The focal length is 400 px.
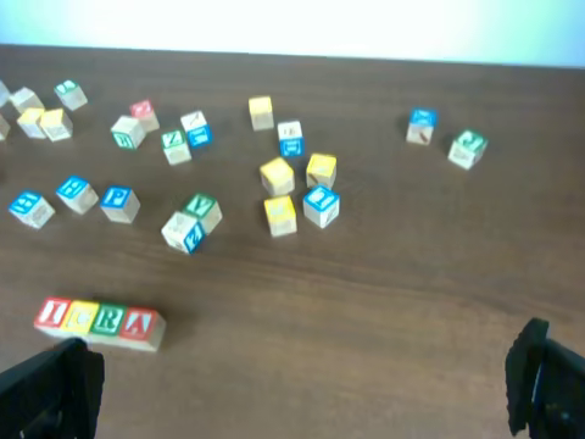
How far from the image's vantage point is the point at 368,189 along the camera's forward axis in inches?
19.20

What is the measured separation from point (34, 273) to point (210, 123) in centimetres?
30.0

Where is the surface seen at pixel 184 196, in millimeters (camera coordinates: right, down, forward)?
(-137, -29, 499)

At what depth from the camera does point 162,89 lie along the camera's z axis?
635mm

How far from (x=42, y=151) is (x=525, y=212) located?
0.648 metres

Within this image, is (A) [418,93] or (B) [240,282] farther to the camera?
(A) [418,93]

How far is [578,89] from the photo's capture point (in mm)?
577

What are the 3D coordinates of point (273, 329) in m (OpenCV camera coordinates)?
(-0.019, 0.109, 0.391)

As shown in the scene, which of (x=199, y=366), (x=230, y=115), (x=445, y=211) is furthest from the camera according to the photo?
(x=230, y=115)

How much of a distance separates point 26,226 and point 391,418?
1.552ft

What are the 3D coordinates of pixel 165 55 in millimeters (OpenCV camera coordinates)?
(-225, -290, 692)

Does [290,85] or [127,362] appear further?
[290,85]

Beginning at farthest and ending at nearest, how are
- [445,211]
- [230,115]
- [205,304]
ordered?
[230,115], [445,211], [205,304]

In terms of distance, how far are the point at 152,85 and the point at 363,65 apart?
34.6cm

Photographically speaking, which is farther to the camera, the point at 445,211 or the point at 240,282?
the point at 445,211

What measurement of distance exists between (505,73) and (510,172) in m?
0.210

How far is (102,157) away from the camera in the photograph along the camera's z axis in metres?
0.550

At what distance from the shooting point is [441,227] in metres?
0.449

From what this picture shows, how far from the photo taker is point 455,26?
59.0 cm

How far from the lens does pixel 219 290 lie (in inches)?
16.53

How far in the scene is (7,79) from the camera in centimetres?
68.3

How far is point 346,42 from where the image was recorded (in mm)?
638

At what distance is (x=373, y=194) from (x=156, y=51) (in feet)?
1.602
